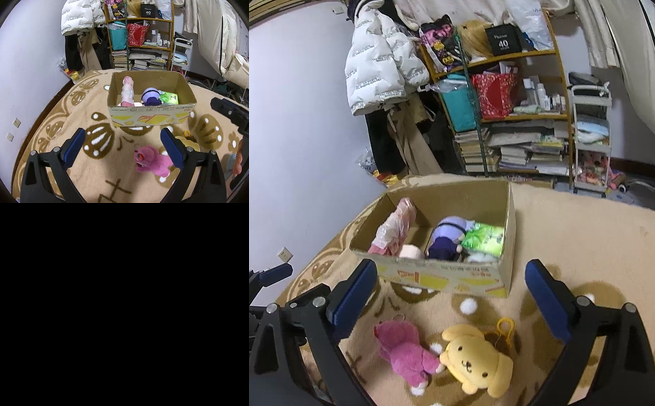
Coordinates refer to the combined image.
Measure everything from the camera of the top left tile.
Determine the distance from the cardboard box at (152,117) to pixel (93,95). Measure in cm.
Somewhere around 26.6 centimeters.
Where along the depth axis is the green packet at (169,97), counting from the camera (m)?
It's about 0.316 meters away.
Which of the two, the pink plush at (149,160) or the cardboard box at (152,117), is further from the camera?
The cardboard box is the farther one.
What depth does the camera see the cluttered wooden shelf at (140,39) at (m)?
That's 0.837 meters.
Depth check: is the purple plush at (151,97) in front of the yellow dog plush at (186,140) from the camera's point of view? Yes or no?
No
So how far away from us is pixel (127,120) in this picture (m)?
I'd estimate 0.265 meters.
